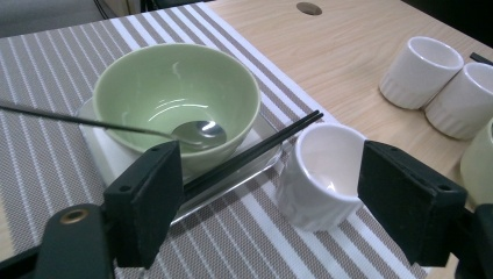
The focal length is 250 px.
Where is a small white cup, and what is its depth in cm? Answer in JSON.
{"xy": [319, 200], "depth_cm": 17.3}
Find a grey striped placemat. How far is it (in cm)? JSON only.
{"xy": [235, 241], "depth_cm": 19.5}
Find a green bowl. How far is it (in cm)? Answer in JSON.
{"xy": [174, 84], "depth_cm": 23.8}
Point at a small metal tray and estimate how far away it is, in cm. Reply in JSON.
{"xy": [113, 158], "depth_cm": 22.1}
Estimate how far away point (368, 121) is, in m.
0.30
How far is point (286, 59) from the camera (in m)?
0.35
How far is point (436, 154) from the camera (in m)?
0.28
